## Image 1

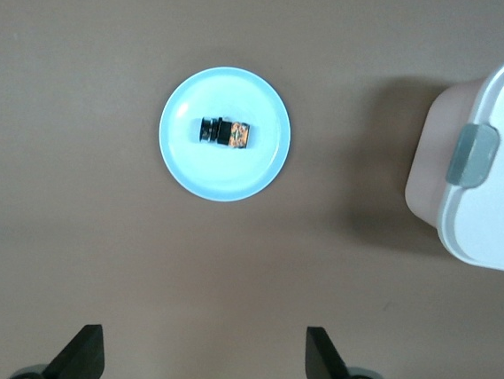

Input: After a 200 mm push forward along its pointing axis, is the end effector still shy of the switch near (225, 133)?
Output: Yes.
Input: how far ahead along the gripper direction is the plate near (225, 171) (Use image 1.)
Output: Around 359 mm.
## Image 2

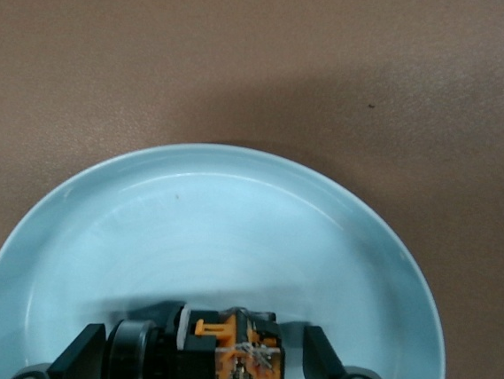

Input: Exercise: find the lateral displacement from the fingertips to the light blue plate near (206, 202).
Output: Right 3 mm.
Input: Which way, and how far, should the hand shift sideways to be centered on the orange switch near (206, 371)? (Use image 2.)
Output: Right 3 mm.
